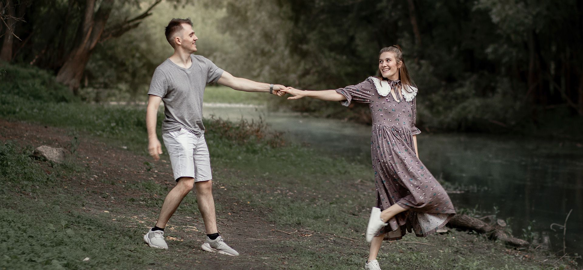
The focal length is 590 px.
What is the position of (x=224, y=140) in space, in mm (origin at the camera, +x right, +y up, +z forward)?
(-1674, -128, 14602)

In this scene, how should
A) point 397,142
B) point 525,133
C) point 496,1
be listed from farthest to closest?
point 525,133, point 496,1, point 397,142

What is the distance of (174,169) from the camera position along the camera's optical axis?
514cm

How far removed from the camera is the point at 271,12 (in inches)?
1293

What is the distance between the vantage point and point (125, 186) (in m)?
8.12

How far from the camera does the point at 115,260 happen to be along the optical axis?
186 inches

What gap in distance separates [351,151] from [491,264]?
10880mm

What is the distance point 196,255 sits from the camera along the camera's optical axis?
5242 millimetres

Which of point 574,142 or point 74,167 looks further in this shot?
point 574,142

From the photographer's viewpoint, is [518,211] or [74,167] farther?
[518,211]

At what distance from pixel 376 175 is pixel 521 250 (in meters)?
3.88

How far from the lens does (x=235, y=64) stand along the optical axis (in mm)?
38125

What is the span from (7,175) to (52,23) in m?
17.5

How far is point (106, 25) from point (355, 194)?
19.3m

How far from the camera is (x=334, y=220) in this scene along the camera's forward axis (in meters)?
8.30

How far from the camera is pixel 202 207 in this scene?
5.34 metres

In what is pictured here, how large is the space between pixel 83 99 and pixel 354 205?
20.2 metres

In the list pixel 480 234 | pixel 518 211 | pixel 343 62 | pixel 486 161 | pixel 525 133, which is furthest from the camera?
pixel 343 62

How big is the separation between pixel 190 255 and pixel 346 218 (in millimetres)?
3693

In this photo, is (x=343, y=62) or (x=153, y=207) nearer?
(x=153, y=207)

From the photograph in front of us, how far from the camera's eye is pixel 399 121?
536cm

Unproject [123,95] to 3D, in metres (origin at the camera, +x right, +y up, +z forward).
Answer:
(-8.60, 2.04, 30.09)

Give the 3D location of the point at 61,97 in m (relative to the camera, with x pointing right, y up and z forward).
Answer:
(-8.15, 1.35, 20.80)
